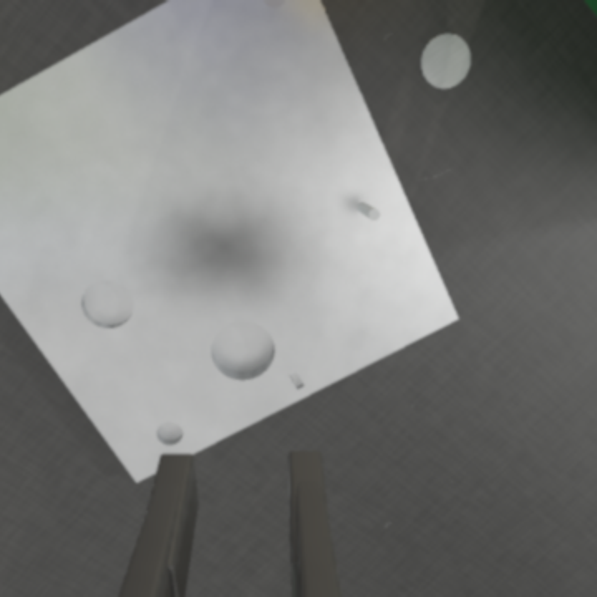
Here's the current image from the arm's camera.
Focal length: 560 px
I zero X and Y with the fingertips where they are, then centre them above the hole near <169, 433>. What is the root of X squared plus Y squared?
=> 3.0 in
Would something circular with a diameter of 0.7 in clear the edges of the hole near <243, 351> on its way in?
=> yes
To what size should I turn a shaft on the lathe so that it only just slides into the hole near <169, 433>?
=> 0.6 in
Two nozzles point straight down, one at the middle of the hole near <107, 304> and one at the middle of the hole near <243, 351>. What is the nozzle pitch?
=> 2.8 in
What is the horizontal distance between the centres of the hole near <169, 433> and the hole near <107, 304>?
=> 3.1 in
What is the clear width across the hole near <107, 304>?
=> 1.0 in
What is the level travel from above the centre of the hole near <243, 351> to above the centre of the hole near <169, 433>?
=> 2.4 in
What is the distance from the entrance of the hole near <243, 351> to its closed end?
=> 0.4 in
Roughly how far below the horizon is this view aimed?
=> 72°
